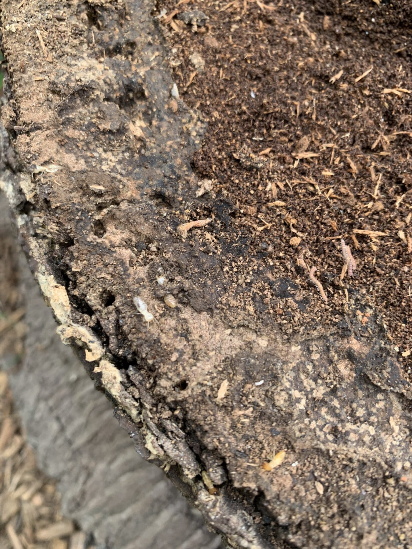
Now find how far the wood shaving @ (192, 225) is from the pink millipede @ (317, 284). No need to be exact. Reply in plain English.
About 7 centimetres apart.

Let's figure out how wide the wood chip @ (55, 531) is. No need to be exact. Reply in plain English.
Around 1 centimetre across.

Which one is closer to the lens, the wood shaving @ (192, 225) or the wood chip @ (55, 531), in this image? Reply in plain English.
Looks like the wood shaving.

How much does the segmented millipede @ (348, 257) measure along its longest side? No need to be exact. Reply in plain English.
Estimated 2 centimetres.

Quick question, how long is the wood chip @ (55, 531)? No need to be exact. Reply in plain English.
close to 3 centimetres

